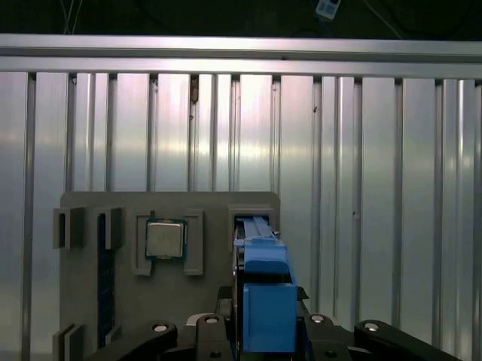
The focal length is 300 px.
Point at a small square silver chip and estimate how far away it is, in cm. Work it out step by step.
Pixel: (164, 242)
Edges: (147, 238), (183, 240)
Size in the image = √((183 - 147)² + (240 - 238)²) = 36 px
True size ≈ 3.2 cm
Distance from the camera = focal length · true size / size in the image = 300 · 3.2 / 36 = 26.7 cm
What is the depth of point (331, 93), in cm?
29.0
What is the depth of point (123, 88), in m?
0.290
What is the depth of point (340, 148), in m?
0.290
